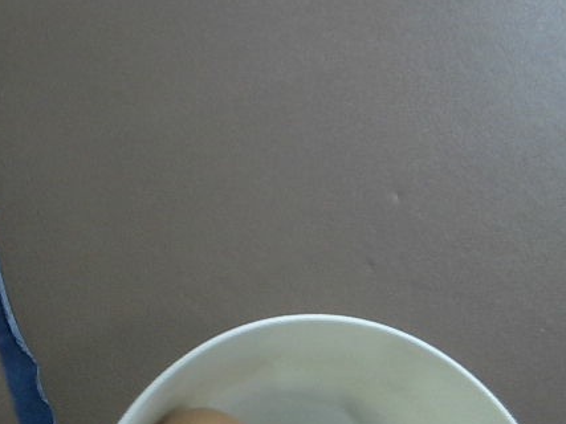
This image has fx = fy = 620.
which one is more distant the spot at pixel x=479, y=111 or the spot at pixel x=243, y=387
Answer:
the spot at pixel x=479, y=111
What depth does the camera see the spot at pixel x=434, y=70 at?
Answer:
25.6 cm
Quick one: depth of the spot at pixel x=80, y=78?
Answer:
22.3 cm
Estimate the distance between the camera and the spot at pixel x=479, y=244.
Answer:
23.3 cm
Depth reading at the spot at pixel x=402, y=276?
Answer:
22.3 cm
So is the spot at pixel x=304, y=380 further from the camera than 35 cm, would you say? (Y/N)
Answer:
N
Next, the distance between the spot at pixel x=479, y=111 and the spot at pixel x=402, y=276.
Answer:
7.9 cm
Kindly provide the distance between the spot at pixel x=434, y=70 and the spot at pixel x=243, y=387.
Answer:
15.0 cm
